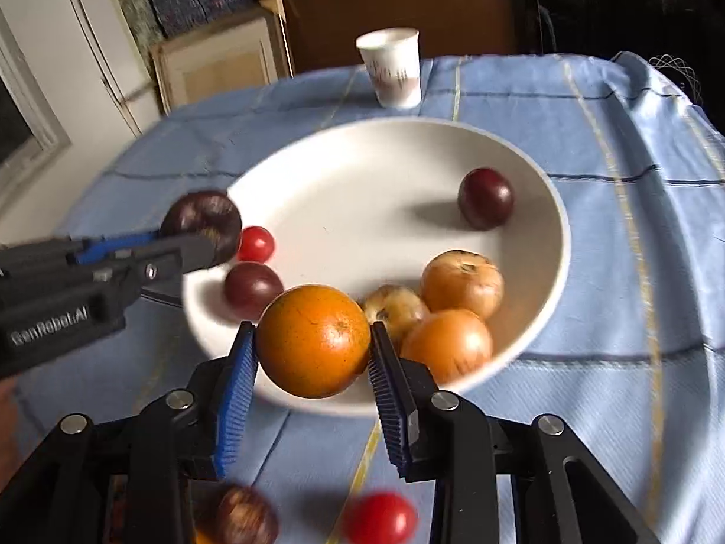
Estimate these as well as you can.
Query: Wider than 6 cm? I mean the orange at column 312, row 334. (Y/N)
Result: N
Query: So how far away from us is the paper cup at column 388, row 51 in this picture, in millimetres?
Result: That's 352 mm.
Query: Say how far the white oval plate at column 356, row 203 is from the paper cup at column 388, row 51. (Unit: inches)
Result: About 7.5 in, straight-line.
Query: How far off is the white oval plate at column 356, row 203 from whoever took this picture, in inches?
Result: Roughly 11.5 in.
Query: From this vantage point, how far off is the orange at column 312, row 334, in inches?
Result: 4.0 in from the camera.
